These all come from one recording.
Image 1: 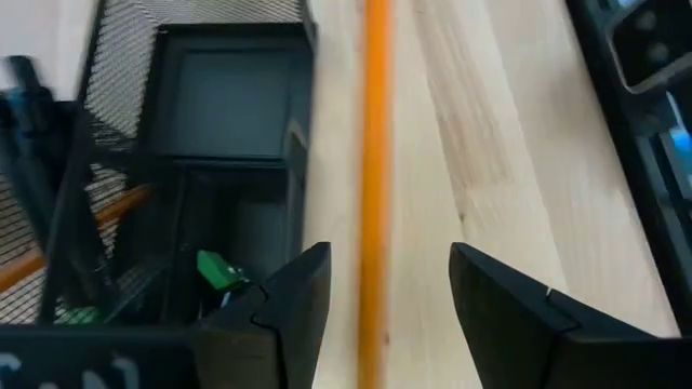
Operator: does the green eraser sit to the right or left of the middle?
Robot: left
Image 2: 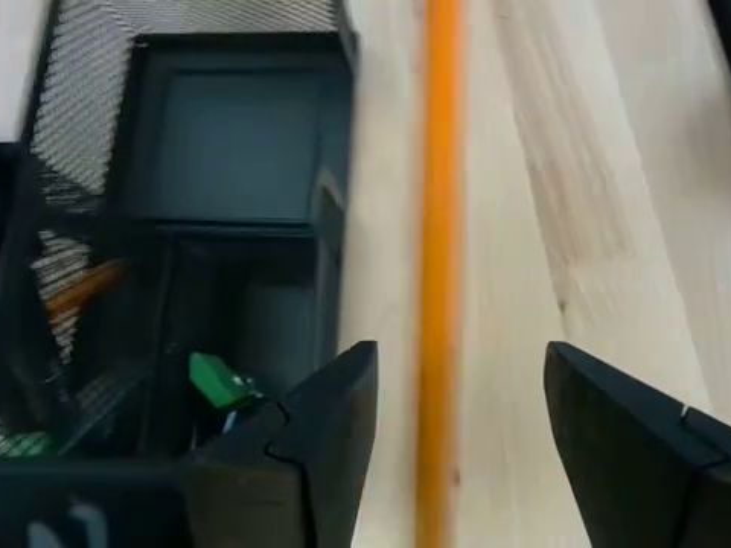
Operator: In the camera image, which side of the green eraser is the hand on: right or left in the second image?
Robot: right
